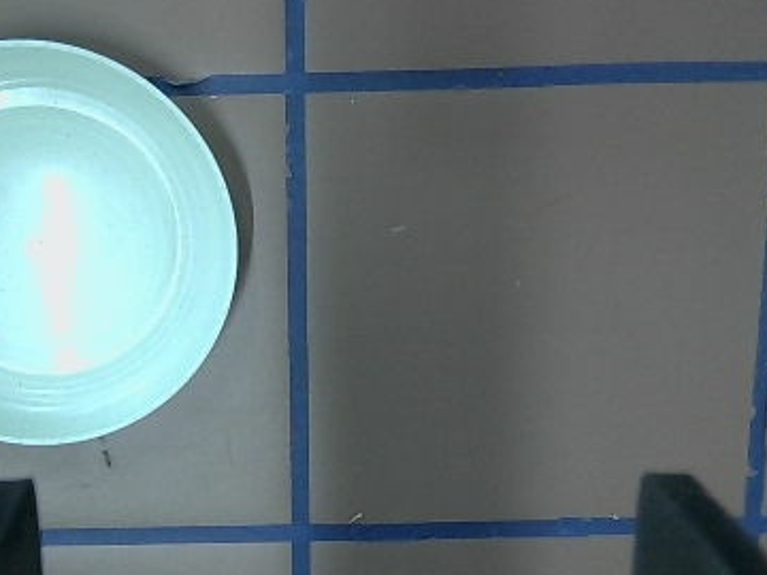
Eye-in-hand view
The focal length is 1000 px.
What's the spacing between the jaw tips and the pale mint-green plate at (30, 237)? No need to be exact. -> Distance from the claw tips to the pale mint-green plate at (30, 237) is estimated at 0.36 meters.
